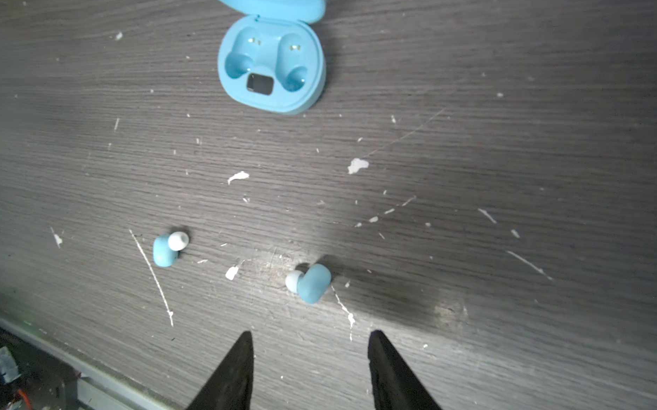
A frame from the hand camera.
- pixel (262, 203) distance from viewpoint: 0.14 meters
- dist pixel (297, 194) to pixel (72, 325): 0.26 meters
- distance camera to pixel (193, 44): 0.15 meters
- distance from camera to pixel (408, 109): 0.12 meters
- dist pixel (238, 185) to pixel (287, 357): 0.11 meters
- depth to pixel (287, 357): 0.15 meters
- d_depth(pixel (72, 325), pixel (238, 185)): 0.06 meters
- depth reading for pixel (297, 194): 0.14 meters
